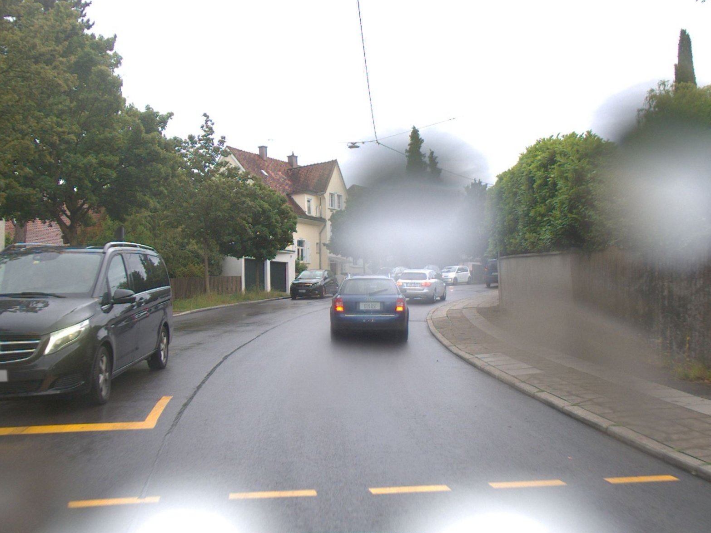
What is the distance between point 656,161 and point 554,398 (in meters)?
3.88

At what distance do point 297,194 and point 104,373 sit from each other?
49.1 meters

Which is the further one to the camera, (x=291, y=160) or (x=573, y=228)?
(x=291, y=160)

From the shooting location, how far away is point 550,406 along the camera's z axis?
28.5 feet

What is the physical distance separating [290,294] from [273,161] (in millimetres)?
22931

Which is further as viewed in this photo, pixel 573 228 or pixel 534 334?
pixel 534 334

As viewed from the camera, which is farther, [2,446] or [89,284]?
[89,284]

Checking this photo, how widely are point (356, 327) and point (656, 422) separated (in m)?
8.39

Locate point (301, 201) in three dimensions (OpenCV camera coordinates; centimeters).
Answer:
(-417, -479, 5688)

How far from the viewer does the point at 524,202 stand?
17543mm

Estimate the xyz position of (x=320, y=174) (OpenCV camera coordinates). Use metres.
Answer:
(-2.84, -7.09, 59.19)

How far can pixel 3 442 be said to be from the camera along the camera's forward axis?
24.2 feet

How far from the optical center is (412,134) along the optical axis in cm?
6957

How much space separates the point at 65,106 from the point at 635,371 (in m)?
15.4

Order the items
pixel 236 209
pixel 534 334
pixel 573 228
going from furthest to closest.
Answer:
pixel 236 209 > pixel 534 334 > pixel 573 228

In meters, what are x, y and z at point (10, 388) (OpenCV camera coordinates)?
(-3.57, 1.20, 7.50)

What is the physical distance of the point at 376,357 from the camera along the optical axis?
13.2m

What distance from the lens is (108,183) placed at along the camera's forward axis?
20.1 m

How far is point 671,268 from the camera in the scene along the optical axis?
35.9ft

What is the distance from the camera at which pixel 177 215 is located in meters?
32.2

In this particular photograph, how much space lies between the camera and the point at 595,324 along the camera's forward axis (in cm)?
1377

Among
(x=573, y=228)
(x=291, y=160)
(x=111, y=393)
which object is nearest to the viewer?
(x=111, y=393)

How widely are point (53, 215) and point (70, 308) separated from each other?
1716cm
